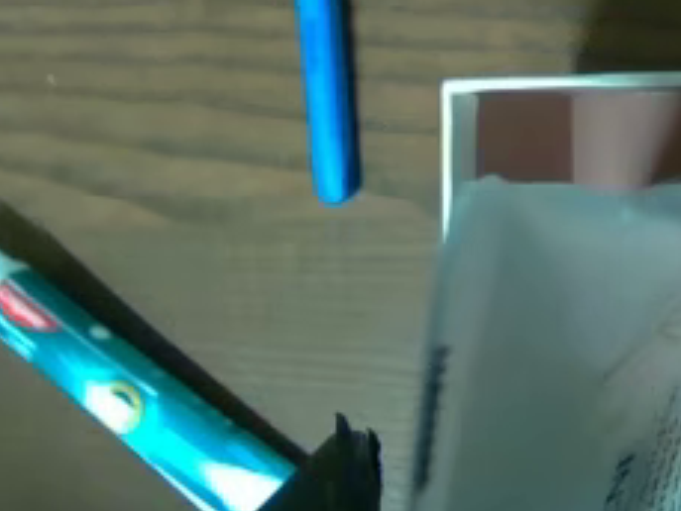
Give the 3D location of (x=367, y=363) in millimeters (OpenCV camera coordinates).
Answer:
(9, 32, 294)

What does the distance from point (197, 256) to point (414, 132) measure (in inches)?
3.26

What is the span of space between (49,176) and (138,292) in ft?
0.16

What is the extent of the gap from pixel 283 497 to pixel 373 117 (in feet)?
0.69

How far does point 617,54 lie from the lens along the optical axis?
246mm

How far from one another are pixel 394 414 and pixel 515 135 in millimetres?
91

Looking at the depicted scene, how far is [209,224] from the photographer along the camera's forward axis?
31.3 cm

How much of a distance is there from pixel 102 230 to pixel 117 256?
0.40 inches

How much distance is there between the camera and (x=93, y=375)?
0.32 m

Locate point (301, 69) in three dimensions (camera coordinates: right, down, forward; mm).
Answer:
(-11, -55, 291)

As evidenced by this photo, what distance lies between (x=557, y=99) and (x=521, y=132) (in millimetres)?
14

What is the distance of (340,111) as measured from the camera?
275mm

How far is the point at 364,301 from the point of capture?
0.957 ft

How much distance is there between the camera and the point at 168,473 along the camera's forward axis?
31.4cm

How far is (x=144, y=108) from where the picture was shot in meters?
0.32

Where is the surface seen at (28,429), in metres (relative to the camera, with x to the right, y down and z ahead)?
(-0.100, 0.056, 0.356)

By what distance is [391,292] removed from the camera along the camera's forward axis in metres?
0.29

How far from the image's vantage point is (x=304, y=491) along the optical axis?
0.08 metres
